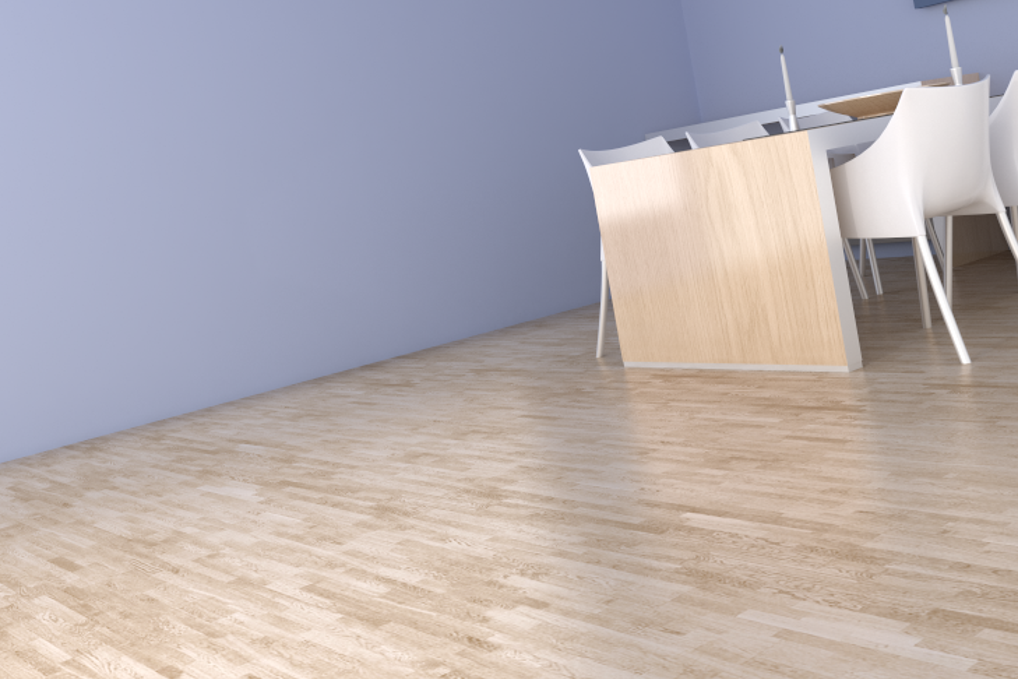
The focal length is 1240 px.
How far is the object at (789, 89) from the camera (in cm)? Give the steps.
Opposite edges: (783, 48), (794, 132)
True size ≈ 33.6 cm
Size in the image = √((794 − 783)² + (132 − 48)²) = 85 px
Depth = focal length × true size ÷ size in the image = 1240 × 33.6 ÷ 85 = 490.2 cm
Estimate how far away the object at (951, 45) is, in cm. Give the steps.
Opposite edges: (942, 5), (961, 85)
True size ≈ 28.6 cm
Size in the image = √((961 − 942)² + (85 − 5)²) = 82 px
Depth = focal length × true size ÷ size in the image = 1240 × 28.6 ÷ 82 = 432.5 cm
